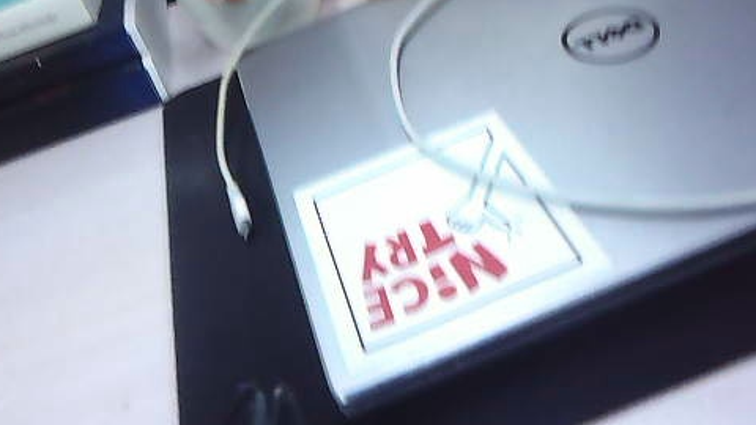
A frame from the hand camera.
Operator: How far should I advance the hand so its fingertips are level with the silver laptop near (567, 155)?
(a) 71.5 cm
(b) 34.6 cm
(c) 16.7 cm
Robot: (c)
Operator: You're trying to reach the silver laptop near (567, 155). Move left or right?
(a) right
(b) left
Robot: (a)
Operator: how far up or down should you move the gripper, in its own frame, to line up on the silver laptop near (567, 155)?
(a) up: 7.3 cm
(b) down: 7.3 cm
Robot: (b)
